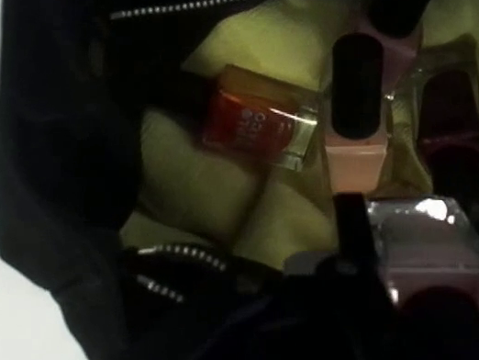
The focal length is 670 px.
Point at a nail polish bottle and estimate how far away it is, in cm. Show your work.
Position in the image: (354, 109)
Opposite edges: (323, 112), (387, 112)
Size in the image = 387 − 323 = 64 px
Physical size ≈ 2.3 cm
Distance = focal length × physical size / size in the image = 670 × 2.3 / 64 = 24.1 cm
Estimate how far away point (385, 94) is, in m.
0.25
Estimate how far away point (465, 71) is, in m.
0.26
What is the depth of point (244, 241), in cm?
28.4
